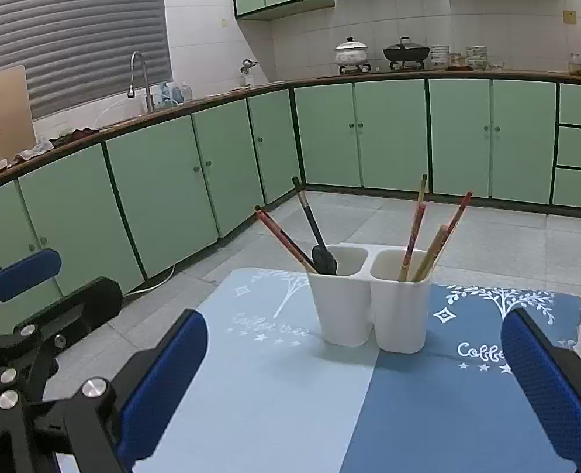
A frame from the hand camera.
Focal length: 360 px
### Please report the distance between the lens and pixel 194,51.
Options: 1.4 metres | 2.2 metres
2.2 metres

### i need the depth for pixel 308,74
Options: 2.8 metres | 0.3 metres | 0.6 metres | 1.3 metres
2.8 metres

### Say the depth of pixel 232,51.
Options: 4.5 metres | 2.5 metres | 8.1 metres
2.5 metres

